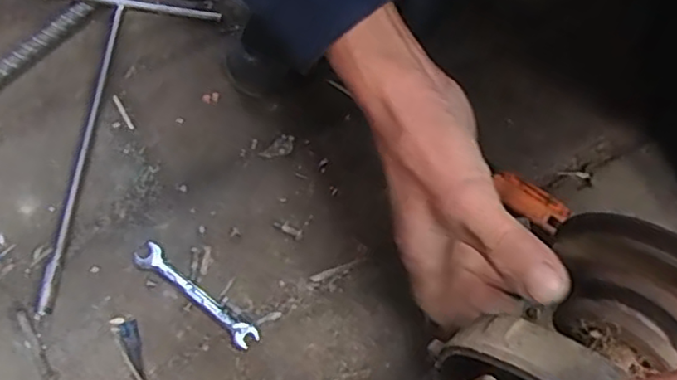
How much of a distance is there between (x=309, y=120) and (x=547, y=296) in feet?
0.93

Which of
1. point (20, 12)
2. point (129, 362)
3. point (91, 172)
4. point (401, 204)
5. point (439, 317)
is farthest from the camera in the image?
point (20, 12)

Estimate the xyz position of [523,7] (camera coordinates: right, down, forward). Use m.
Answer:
(0.160, -0.158, 0.549)

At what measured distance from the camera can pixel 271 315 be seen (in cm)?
45.9

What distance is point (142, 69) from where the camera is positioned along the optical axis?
554mm

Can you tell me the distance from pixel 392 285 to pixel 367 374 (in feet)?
0.22

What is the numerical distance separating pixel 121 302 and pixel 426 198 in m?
0.27

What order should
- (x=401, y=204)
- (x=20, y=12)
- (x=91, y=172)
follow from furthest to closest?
(x=20, y=12), (x=91, y=172), (x=401, y=204)

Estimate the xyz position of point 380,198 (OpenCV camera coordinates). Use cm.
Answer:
(3.2, 0.7, 49.1)

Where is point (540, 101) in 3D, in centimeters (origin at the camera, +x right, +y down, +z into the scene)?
(16.7, -7.3, 52.4)

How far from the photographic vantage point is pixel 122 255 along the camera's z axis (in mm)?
486

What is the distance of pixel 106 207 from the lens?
0.50 metres

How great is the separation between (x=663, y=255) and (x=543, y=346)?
8.5cm

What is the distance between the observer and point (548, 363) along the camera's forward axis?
288 mm

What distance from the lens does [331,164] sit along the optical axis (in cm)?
50.7

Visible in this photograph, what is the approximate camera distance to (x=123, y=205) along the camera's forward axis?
1.651ft

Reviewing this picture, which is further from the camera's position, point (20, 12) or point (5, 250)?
point (20, 12)

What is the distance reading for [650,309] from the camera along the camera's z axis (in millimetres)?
337

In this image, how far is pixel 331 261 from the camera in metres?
0.47

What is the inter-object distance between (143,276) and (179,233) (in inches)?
1.63

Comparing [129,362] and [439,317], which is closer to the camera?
[439,317]

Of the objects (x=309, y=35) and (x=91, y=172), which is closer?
(x=309, y=35)

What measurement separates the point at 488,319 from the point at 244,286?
205 millimetres
